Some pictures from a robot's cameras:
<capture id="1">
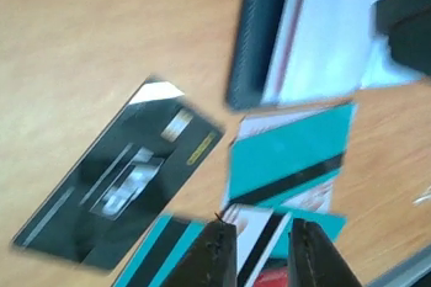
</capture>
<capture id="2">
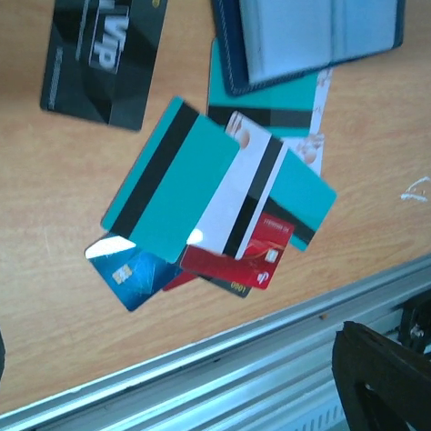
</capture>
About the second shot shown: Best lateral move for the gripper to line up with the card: left.
